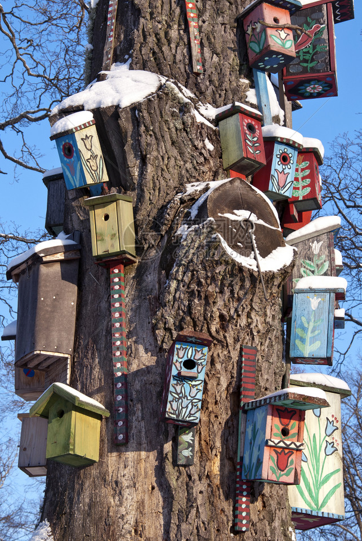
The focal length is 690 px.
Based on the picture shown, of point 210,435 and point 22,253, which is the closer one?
point 210,435

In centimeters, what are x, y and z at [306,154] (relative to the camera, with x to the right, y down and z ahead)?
(65, -60, 359)

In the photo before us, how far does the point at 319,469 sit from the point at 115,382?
118cm

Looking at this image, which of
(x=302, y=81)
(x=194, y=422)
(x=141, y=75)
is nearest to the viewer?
(x=194, y=422)

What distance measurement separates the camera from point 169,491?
8.21ft

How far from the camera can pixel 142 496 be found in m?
2.51

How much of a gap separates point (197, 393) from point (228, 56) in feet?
5.41

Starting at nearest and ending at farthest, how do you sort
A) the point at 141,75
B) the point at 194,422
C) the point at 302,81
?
the point at 194,422 < the point at 141,75 < the point at 302,81

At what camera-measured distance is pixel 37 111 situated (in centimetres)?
738

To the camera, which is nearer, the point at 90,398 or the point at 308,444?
the point at 90,398

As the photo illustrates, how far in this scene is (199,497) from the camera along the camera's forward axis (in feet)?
8.22

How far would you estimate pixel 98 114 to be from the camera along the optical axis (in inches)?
122

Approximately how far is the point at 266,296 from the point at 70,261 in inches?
36.1

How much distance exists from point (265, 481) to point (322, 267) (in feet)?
4.61

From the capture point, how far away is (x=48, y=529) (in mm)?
2643

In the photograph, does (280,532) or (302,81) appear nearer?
(280,532)

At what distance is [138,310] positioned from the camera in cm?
278

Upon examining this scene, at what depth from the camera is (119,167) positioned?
3068 millimetres

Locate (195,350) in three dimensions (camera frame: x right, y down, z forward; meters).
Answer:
(0.05, 0.30, 2.60)

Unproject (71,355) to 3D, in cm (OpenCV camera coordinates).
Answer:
(-47, 36, 298)

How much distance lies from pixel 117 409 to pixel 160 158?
1068 millimetres

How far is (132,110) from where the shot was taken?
9.81 feet

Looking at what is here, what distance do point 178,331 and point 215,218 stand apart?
46 centimetres
